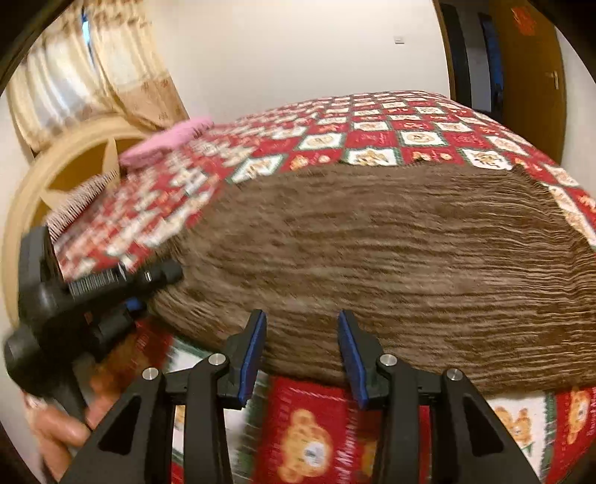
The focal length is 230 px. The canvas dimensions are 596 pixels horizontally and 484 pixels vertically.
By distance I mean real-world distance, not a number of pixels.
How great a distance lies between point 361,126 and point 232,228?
15.41 inches

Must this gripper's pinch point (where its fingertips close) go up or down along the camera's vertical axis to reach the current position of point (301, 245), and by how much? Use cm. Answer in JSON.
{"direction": "up", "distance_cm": 4.5}

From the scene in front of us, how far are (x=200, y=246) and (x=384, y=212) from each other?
0.175 m

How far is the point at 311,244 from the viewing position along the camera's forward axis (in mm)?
183

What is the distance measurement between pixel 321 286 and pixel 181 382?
11.0cm

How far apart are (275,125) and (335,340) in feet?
2.461

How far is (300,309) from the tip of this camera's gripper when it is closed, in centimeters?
1.7

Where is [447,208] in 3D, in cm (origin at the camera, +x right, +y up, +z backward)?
(13.2, 4.3, -17.1)

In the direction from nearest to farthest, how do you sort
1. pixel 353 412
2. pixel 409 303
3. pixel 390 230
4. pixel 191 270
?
1. pixel 353 412
2. pixel 409 303
3. pixel 390 230
4. pixel 191 270

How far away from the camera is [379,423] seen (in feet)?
0.297

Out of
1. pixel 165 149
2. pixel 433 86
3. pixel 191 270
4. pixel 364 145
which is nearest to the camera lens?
pixel 191 270

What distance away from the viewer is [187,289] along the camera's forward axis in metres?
0.185

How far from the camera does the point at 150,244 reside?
11.80 inches

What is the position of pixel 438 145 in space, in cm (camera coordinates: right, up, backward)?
(23.2, 18.6, -29.9)

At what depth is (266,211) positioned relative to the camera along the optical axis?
9.12 inches

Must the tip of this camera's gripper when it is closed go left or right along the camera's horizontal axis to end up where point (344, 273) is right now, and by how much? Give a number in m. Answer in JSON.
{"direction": "right", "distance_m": 0.029}

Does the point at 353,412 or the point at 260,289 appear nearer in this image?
the point at 353,412

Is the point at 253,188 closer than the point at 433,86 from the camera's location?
Yes

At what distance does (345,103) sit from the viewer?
0.773 meters

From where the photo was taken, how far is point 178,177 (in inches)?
21.76

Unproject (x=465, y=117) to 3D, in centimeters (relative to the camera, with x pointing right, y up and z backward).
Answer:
(43.3, 36.1, -39.6)

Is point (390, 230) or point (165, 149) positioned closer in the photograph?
point (390, 230)

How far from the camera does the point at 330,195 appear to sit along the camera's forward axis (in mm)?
224

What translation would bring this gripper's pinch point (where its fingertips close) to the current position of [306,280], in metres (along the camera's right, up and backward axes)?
(0.003, 0.019, -0.032)

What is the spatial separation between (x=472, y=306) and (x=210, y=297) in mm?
193

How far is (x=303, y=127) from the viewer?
0.509 m

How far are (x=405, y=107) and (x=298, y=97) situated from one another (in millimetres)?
1574
